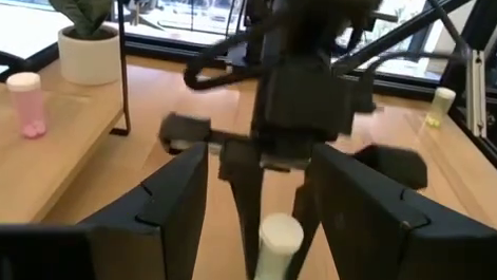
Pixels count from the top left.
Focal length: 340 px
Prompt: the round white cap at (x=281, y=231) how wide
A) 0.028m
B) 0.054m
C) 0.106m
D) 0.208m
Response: A

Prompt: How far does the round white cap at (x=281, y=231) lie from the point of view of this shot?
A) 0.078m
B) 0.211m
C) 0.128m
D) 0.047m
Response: B

